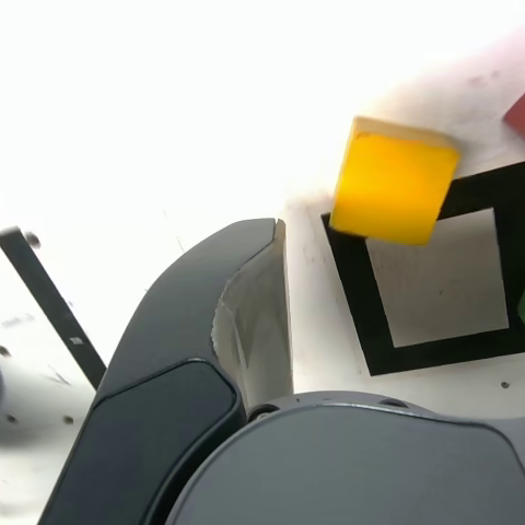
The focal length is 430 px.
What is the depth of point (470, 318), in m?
0.229
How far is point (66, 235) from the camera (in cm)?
24.5
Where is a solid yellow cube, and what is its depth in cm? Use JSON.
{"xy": [396, 175], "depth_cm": 16.1}
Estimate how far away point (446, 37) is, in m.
0.173
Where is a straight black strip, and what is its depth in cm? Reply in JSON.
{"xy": [12, 241], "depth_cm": 25.2}
